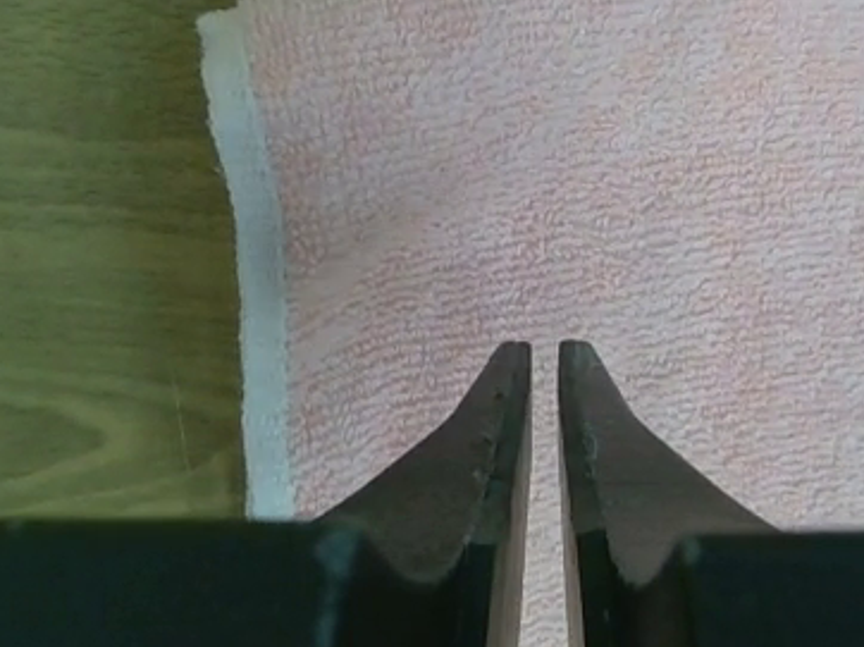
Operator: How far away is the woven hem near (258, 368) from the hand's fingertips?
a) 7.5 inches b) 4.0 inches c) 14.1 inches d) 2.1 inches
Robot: d
